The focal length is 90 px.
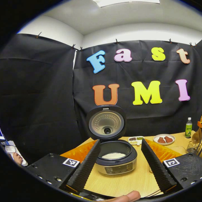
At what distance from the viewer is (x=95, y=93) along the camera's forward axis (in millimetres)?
1095

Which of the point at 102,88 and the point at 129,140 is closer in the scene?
the point at 129,140

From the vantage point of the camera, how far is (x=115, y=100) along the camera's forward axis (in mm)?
1036

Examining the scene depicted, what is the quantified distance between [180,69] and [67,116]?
154.1 cm

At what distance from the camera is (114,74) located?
1.049m

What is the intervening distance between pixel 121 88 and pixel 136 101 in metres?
0.247

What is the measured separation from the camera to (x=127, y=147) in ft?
1.349

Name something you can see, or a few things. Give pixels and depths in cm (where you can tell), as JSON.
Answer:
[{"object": "small divided tray", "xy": [135, 140], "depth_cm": 70.3}, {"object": "rice cooker", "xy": [116, 161], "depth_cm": 28.1}, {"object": "green bottle", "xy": [188, 128], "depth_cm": 44.7}, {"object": "wire chopstick holder", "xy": [193, 147]}]

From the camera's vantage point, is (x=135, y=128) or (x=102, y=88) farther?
(x=102, y=88)

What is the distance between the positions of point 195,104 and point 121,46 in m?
1.314

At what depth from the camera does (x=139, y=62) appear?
91.9 centimetres

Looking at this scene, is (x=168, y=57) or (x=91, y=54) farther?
(x=91, y=54)

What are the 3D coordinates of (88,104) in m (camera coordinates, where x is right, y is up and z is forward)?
(-0.163, -0.056, 1.098)

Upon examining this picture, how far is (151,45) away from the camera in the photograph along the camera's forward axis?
32.83 inches

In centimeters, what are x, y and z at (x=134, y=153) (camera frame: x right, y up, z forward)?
(13.4, -27.2, 31.4)

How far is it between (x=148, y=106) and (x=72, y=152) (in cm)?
98.8

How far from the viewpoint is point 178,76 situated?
0.736 m

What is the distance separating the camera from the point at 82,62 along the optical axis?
3.817ft
